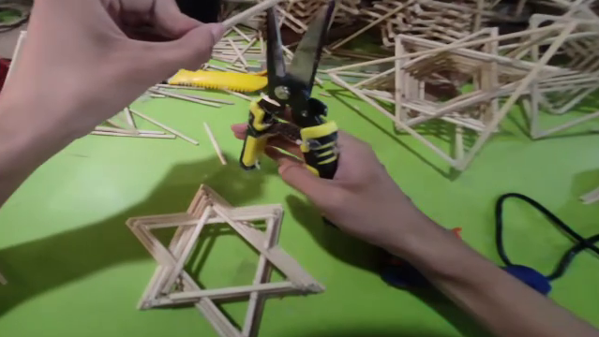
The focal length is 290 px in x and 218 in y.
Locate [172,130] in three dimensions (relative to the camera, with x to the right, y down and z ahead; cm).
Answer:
(-12.9, -5.0, 29.1)

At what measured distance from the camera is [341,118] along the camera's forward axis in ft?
1.20

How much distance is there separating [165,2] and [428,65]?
13.61 inches

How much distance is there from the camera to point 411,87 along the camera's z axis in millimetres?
383

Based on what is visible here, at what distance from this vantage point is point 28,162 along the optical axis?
94mm

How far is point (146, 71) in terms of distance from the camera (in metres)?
0.10

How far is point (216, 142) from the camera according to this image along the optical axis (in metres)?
0.30

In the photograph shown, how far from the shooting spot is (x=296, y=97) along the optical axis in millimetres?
183

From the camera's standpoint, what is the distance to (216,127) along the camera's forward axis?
1.013ft

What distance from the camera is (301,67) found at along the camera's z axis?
0.17 m

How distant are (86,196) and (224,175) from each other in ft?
0.45

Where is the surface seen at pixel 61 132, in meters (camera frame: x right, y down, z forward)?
(-0.090, -0.016, 0.091)

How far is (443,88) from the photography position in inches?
17.14

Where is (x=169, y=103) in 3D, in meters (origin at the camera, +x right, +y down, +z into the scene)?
(-0.141, -0.096, 0.304)
